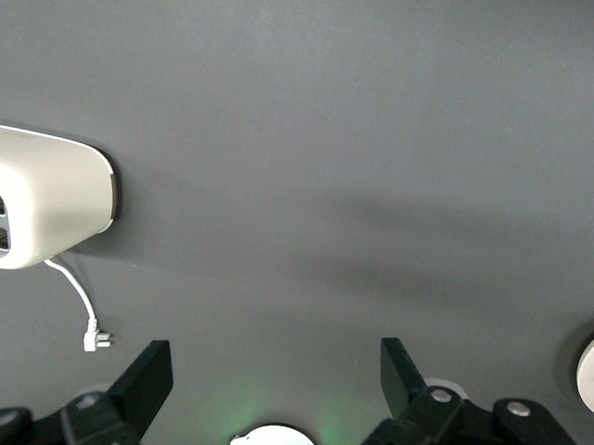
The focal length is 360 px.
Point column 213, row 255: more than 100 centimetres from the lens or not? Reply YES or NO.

NO

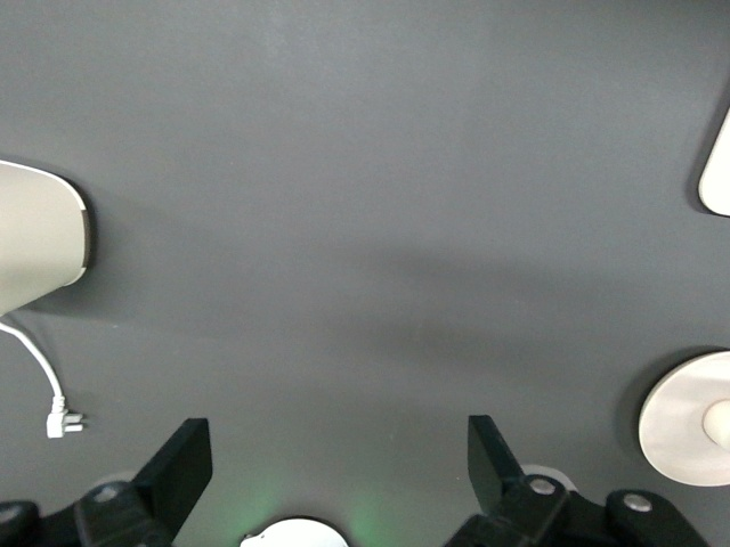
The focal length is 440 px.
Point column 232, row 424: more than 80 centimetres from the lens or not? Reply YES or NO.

NO

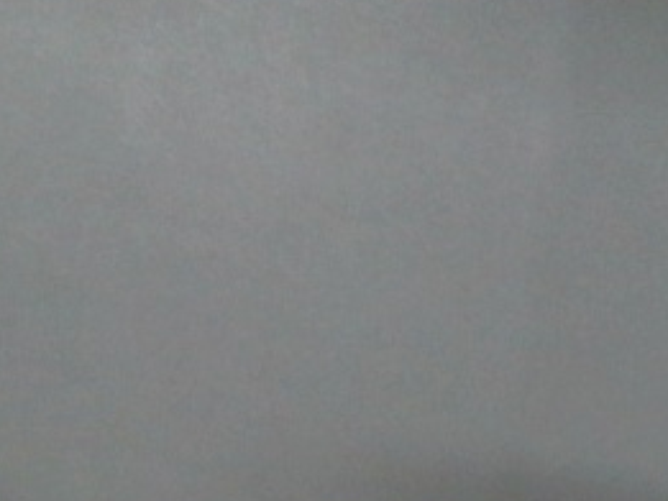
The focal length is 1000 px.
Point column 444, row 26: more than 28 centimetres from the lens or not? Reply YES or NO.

YES

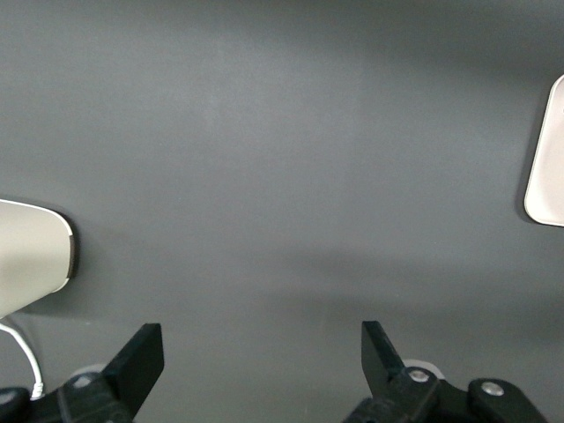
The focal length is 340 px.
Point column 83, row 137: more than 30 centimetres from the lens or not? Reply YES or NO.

YES

